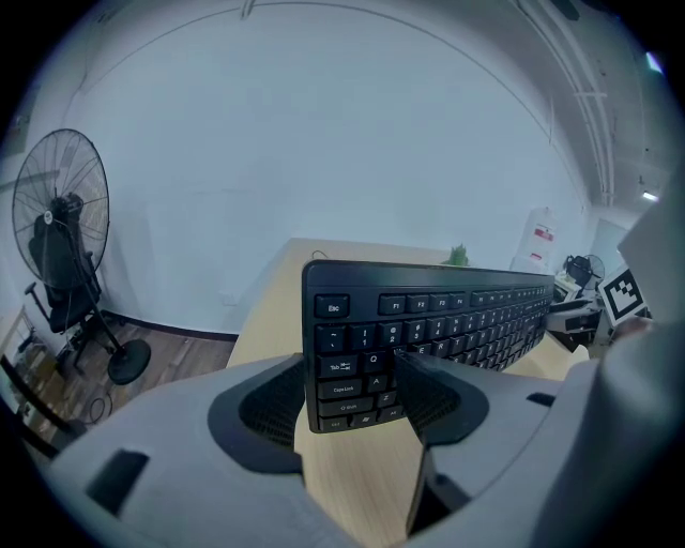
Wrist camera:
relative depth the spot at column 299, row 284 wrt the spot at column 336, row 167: -24.6 cm
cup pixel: No cup in view
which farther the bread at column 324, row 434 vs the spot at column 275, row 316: Not visible
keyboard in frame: Yep
